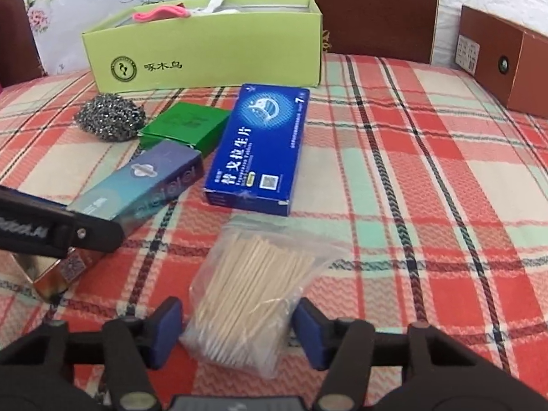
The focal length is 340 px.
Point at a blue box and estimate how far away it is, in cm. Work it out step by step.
Position in the image: (256, 157)
Edges: (221, 140), (299, 153)
Span in pixels = sqrt((299 - 221)**2 + (153 - 140)**2) = 79 px
True span ~ 5.6 cm
Depth = focal length * true span / span in pixels = 340 * 5.6 / 79 = 24.1 cm
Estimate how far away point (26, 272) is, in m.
0.166
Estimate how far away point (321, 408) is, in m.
0.055
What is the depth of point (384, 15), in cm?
41.0
